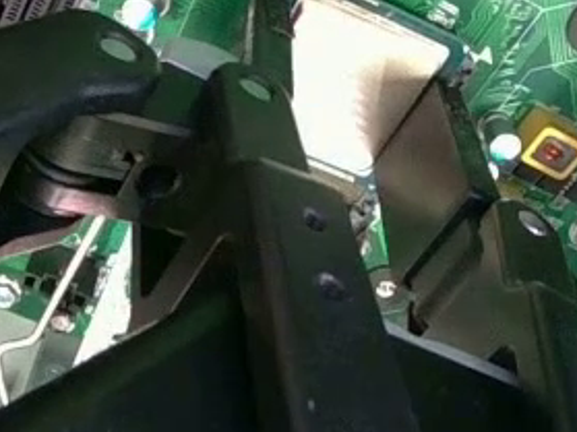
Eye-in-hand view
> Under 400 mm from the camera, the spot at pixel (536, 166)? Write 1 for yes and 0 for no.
1
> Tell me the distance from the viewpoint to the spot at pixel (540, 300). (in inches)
Close to 4.1 in.
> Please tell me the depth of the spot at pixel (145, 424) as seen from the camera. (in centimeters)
Approximately 6.8 cm.
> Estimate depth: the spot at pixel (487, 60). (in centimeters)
15.8 cm.
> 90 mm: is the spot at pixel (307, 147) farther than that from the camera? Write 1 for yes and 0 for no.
1
